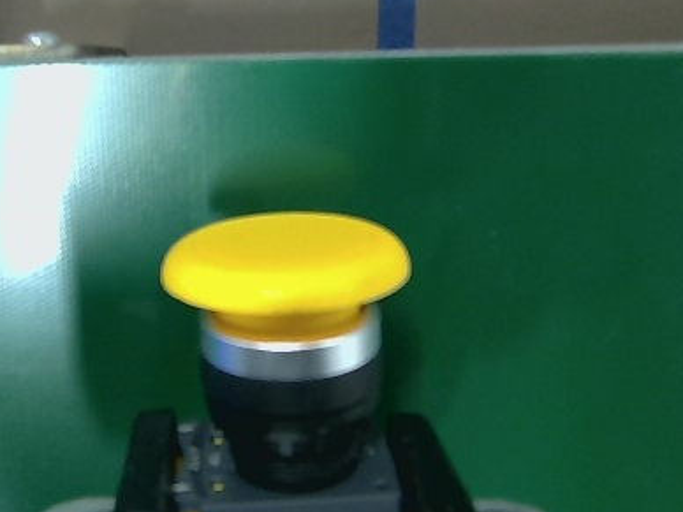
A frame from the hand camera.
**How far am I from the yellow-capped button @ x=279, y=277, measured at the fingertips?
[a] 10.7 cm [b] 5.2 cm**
b

